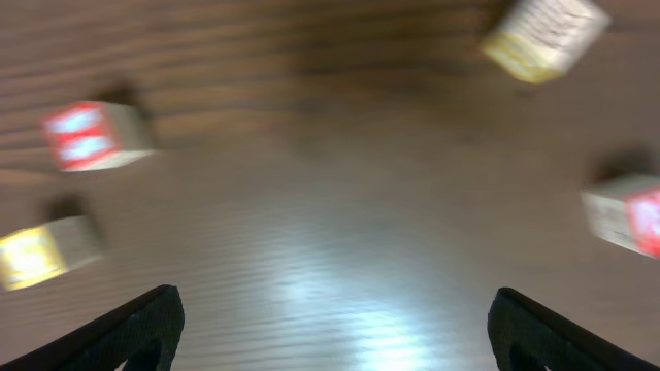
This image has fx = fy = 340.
From the hand's current position, the block seen at column 97, row 134 is to the left.
To bring the jaws onto the block seen at column 97, row 134 vertically in the wrist view, the gripper should travel 0.8 in up.
